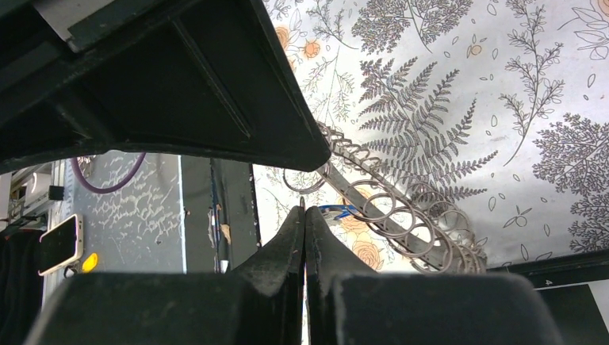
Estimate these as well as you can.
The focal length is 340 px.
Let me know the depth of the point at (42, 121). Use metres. ~0.098 m
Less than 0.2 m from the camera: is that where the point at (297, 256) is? yep
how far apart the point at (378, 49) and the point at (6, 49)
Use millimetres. ~280 mm
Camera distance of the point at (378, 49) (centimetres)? ~31.0 cm
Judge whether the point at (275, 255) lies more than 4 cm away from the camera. yep
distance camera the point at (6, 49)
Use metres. ~0.082 m
